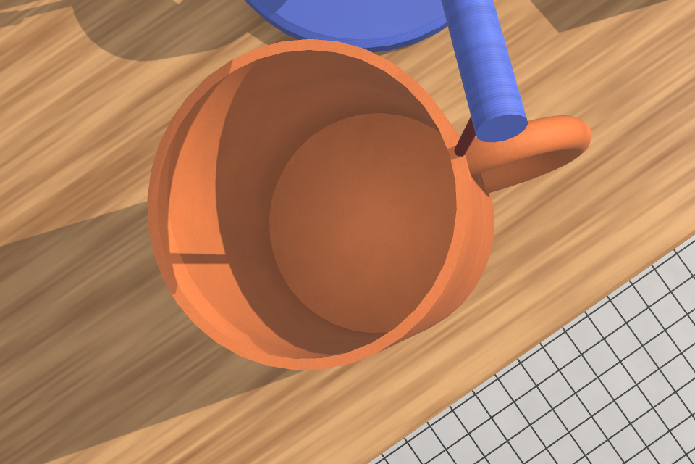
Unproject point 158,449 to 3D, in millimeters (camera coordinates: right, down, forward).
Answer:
(-81, 93, 421)

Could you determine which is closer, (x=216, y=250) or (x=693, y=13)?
(x=216, y=250)

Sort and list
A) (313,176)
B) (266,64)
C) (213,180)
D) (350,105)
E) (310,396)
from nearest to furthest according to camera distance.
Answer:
(266,64)
(213,180)
(350,105)
(313,176)
(310,396)

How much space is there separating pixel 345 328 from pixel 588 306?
0.387 feet

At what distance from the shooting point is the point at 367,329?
370 millimetres

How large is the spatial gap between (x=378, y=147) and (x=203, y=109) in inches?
4.21

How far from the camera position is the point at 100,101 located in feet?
1.431

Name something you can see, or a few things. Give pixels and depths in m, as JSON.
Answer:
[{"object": "mug", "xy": [328, 204], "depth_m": 0.375}]

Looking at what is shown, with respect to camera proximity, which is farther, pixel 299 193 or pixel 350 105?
pixel 299 193

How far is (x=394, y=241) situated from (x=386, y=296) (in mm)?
21

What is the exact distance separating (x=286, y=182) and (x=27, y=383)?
15.0cm

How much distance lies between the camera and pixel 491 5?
197 mm

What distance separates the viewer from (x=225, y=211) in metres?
0.329

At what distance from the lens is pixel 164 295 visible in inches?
16.83

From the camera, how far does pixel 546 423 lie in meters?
1.340

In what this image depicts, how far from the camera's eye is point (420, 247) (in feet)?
1.204

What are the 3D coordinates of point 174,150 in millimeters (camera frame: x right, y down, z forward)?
(-49, -23, 277)

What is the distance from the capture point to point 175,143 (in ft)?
0.904
